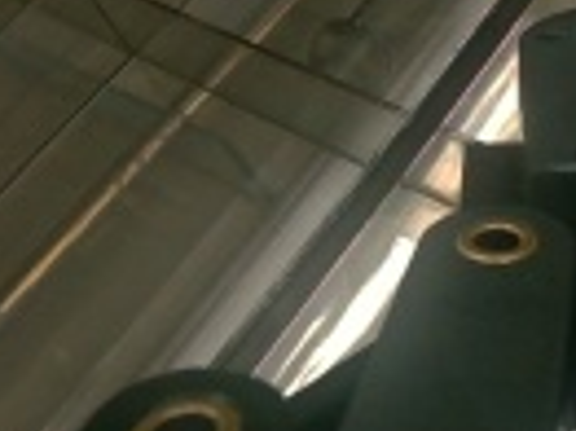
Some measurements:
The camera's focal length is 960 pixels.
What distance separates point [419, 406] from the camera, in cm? 6.0 centimeters
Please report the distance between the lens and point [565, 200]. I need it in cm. 7.6 centimeters
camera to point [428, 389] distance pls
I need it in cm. 6.1 centimeters
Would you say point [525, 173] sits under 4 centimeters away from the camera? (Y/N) N
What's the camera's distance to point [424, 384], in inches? 2.4 inches
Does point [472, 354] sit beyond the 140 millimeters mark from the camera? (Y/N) N
